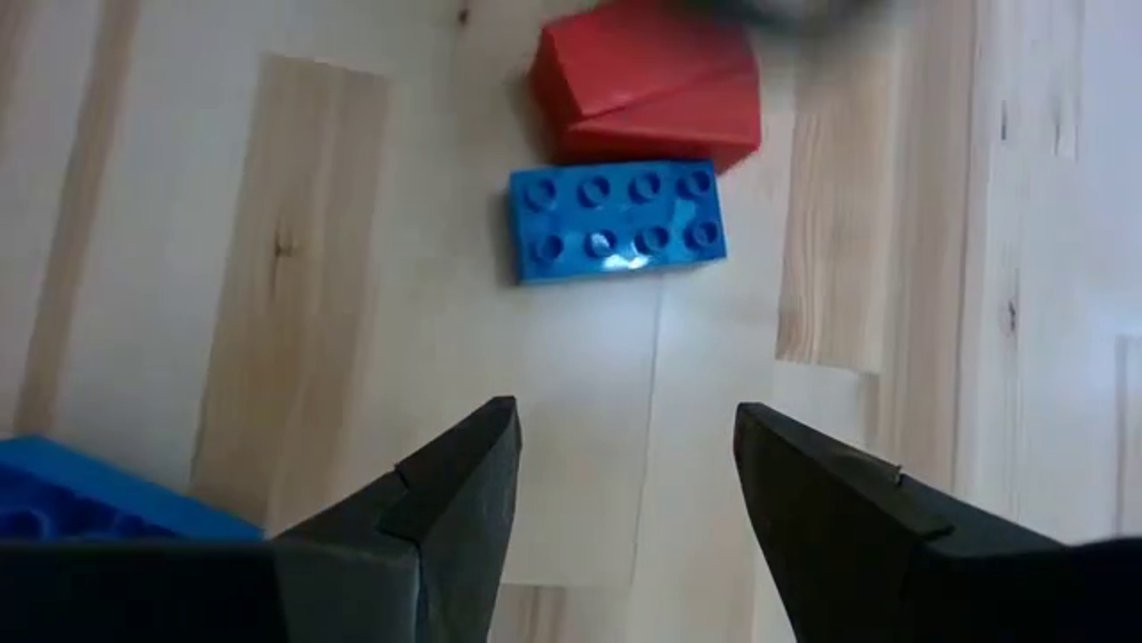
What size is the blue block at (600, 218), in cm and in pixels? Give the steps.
Physical size ≈ 6.4 cm
Edges: (513, 228), (719, 206)
Size in the image = √((719 − 513)² + (228 − 206)²) = 207 px
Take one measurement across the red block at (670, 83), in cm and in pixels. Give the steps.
Physical size ≈ 7.0 cm
Edges: (530, 77), (756, 87)
Size in the image = √((756 − 530)² + (87 − 77)²) = 226 px
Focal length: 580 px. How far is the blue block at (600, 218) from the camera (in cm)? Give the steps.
Depth = focal length × physical size / size in the image = 580 × 6.4 / 207 = 17.9 cm
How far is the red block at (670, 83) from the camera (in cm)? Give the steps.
Depth = focal length × physical size / size in the image = 580 × 7.0 / 226 = 18.0 cm
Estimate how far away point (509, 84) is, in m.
0.191
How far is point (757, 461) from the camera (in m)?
0.098
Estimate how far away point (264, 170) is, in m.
0.173
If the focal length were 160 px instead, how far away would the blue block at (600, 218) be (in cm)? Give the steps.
Depth = focal length × physical size / size in the image = 160 × 6.4 / 207 = 4.9 cm
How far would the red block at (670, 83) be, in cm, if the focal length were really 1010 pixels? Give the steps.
Depth = focal length × physical size / size in the image = 1010 × 7.0 / 226 = 31.3 cm
